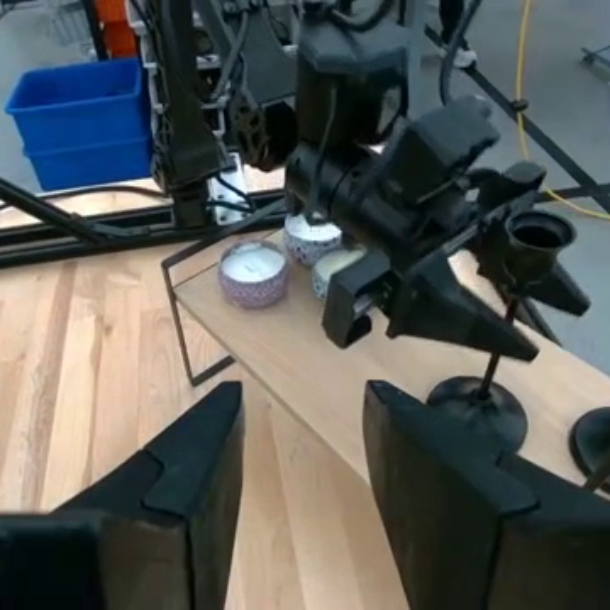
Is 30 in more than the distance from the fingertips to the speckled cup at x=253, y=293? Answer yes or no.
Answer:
yes
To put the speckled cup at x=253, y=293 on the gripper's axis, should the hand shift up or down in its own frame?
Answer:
down
